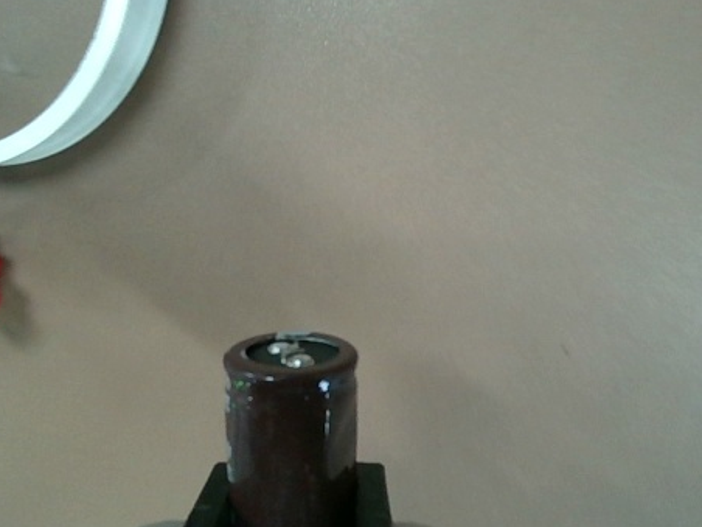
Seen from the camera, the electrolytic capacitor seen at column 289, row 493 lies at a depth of 124 millimetres.
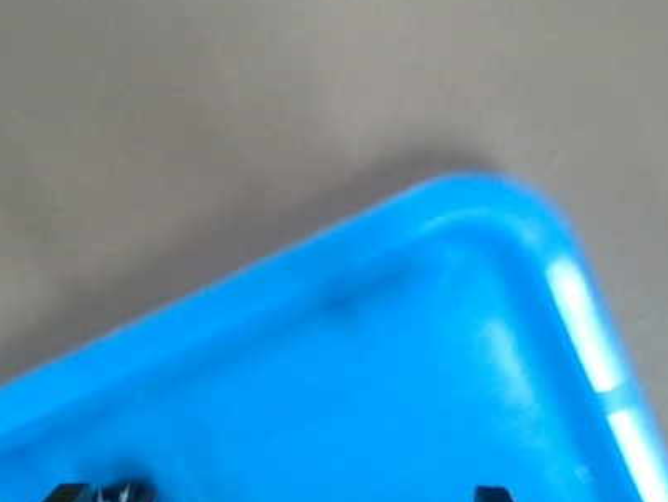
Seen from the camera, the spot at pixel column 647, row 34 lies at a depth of 216 millimetres.
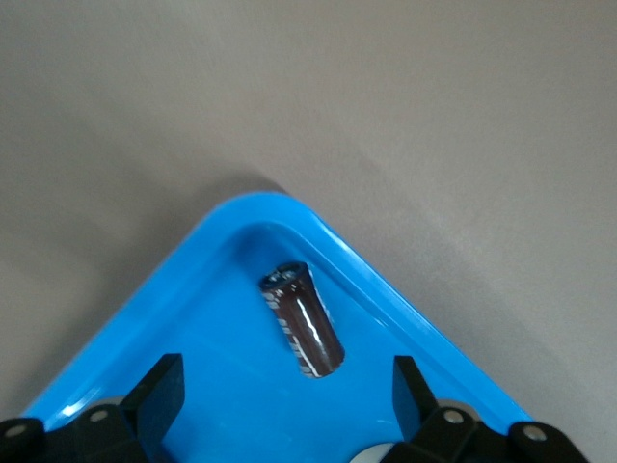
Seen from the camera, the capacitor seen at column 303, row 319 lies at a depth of 201 millimetres.
